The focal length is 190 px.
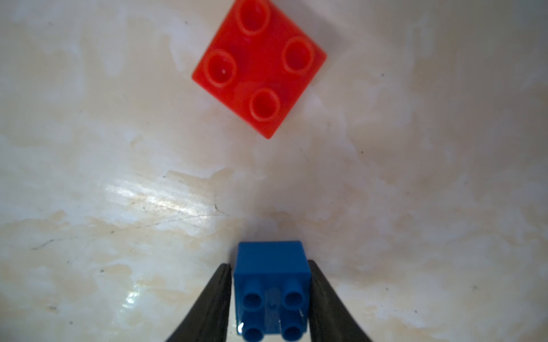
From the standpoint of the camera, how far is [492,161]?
9.2 centimetres

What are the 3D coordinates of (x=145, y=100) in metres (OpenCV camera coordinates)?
(-0.051, -0.026, 0.081)

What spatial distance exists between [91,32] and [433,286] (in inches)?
7.79

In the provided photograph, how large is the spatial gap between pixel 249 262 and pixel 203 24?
0.304 feet

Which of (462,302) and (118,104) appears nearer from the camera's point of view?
(118,104)

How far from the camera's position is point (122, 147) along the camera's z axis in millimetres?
85

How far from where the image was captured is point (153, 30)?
75 mm

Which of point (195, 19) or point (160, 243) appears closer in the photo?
point (195, 19)

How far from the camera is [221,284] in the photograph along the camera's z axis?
0.081 metres

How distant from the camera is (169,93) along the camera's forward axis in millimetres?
81

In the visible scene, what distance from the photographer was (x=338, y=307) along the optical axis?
0.223 feet

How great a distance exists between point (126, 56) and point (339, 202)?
0.359 feet

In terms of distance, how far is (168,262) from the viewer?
3.84 inches

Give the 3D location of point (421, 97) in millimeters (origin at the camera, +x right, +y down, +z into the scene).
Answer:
(67, -28, 84)

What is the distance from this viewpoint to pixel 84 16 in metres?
0.074

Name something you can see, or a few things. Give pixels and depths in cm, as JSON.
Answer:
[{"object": "small blue four-stud brick", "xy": [271, 284], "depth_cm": 7.8}, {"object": "red four-stud brick", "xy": [259, 66], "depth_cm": 6.4}]

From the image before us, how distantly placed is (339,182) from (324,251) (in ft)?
0.115

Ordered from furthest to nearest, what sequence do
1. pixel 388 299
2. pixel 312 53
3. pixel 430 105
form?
pixel 388 299 → pixel 430 105 → pixel 312 53
